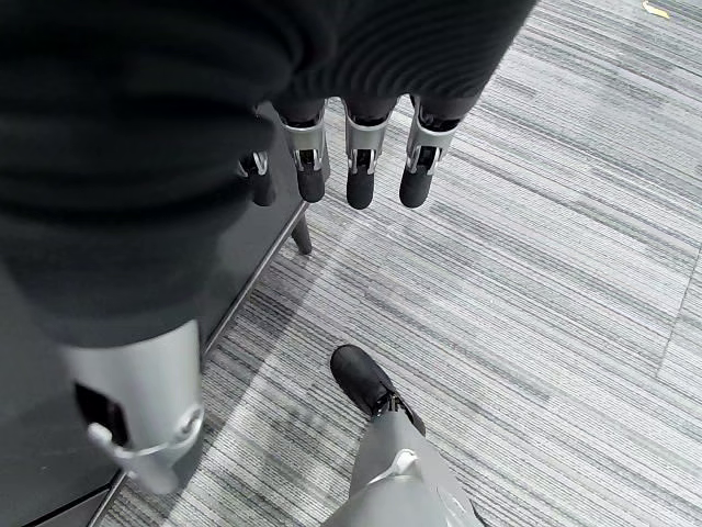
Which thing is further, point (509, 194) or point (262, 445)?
point (509, 194)

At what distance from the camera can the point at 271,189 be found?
0.524ft

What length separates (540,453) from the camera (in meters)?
0.527

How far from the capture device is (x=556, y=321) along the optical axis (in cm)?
57.7

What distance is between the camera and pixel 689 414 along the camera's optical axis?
526 mm

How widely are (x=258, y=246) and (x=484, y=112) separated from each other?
0.594 metres

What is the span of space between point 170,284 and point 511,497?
0.628 meters

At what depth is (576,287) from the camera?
58.9 centimetres

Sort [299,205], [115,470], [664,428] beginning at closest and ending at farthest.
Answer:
[115,470]
[299,205]
[664,428]

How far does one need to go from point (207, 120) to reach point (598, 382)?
68.5cm

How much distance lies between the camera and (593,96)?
27.02 inches

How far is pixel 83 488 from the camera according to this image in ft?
0.911

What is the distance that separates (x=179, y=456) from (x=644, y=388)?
0.705m

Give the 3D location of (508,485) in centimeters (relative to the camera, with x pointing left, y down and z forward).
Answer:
(-25.9, 30.6, 52.0)

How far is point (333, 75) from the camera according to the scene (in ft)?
0.217

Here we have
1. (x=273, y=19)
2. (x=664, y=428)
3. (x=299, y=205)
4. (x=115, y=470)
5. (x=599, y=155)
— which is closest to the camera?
(x=273, y=19)

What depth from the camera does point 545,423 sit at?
53.7 centimetres

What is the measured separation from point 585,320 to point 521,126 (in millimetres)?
383

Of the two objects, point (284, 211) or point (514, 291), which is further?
point (514, 291)

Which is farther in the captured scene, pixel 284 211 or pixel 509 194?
pixel 509 194

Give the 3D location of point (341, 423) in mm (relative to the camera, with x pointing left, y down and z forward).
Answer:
(-12, 230, 559)

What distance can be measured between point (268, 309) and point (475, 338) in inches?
14.09

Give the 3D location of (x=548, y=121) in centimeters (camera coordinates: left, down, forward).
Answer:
(-41.7, -30.8, 68.0)
